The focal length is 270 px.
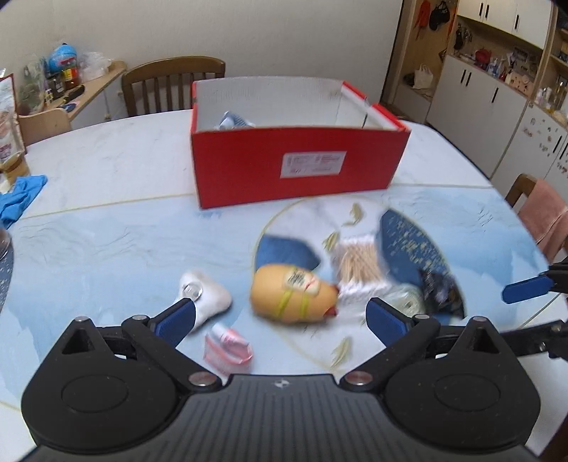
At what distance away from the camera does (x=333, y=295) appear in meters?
0.22

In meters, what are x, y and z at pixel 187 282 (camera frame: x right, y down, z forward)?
(-0.084, 0.041, 0.226)

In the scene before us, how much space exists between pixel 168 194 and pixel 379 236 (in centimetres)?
28.7

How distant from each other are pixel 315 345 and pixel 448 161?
528 mm

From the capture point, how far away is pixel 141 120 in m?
0.50

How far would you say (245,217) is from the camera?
32.5 cm

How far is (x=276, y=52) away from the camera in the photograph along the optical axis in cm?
100.4

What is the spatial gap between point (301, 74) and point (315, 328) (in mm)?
1237

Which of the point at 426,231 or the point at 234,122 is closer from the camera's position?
the point at 426,231

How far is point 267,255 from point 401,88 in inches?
127.54

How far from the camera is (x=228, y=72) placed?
1.03 metres

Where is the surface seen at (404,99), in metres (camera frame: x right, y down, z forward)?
(1.453, -1.621, 2.587)

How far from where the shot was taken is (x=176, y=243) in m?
0.29

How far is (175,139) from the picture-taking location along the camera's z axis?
44.1 centimetres

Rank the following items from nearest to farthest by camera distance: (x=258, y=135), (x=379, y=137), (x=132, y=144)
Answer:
1. (x=258, y=135)
2. (x=379, y=137)
3. (x=132, y=144)

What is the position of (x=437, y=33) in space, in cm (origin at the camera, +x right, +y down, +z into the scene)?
(172.3, -223.7, 188.4)

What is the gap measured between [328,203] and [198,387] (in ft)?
1.06

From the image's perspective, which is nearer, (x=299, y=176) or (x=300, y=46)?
(x=299, y=176)

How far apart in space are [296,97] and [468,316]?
0.45m

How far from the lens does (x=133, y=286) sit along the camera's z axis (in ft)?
0.80

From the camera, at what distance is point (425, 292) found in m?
0.24

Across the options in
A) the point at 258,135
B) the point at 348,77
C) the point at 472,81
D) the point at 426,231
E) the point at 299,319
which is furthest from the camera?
the point at 472,81

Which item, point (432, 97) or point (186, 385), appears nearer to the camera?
point (186, 385)
